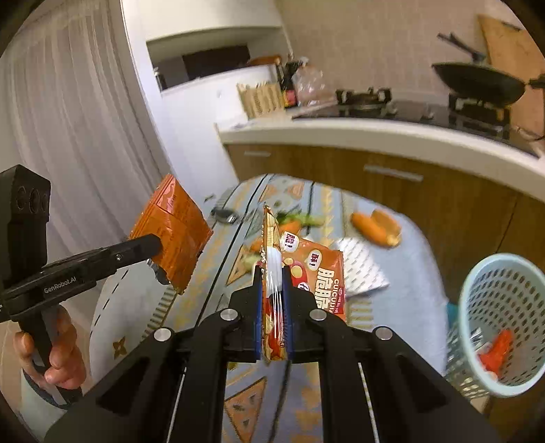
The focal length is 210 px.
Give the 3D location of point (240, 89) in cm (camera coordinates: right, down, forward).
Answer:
(-14.3, -58.1, 80.2)

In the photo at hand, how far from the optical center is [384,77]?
2.262 feet

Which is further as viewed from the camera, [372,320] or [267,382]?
[372,320]

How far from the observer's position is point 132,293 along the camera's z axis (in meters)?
0.32

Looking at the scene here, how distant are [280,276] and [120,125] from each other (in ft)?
3.68

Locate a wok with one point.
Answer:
(478, 83)

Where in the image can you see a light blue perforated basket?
(506, 323)

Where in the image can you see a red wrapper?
(495, 350)

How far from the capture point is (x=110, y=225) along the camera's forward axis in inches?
34.82

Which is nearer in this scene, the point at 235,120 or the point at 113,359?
the point at 113,359

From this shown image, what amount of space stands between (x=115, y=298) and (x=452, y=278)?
77.8cm

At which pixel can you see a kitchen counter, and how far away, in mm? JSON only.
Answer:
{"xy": [377, 139], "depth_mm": 380}

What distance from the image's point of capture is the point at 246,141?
72.9cm

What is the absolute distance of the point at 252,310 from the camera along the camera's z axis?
0.08 metres

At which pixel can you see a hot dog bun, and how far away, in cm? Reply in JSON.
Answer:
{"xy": [377, 227], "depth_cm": 28.2}

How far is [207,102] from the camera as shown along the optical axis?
743 mm

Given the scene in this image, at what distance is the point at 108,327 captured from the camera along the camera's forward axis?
0.26 meters

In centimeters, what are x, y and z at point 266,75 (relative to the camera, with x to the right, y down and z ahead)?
(-2.8, -71.0, 86.8)

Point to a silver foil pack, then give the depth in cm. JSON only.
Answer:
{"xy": [360, 267], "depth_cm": 23.2}

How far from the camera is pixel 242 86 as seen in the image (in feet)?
2.64

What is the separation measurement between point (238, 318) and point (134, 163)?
1116 mm

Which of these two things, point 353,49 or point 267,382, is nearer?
point 267,382

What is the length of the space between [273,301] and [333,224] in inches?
10.40
